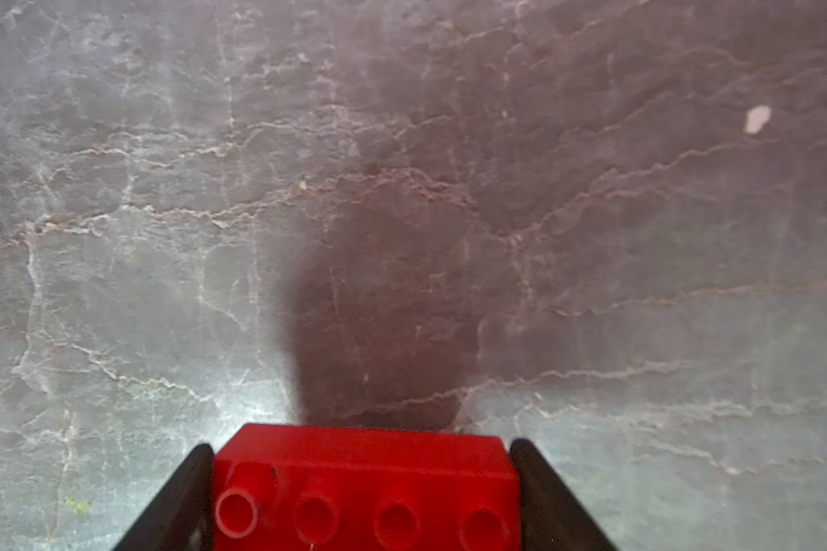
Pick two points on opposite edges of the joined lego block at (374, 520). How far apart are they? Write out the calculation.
True size: about 5.8 cm
Edge pixels: (213, 520), (519, 520)
Apparent size = 519 - 213 = 306 px
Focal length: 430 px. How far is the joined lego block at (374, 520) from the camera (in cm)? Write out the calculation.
Depth = focal length * true size / apparent size = 430 * 5.8 / 306 = 8.2 cm
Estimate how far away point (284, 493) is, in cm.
8.5
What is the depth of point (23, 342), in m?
0.133
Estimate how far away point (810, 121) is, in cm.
11.2
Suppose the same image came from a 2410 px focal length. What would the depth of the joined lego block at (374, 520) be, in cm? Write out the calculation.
Depth = focal length * true size / apparent size = 2410 * 5.8 / 306 = 45.7 cm
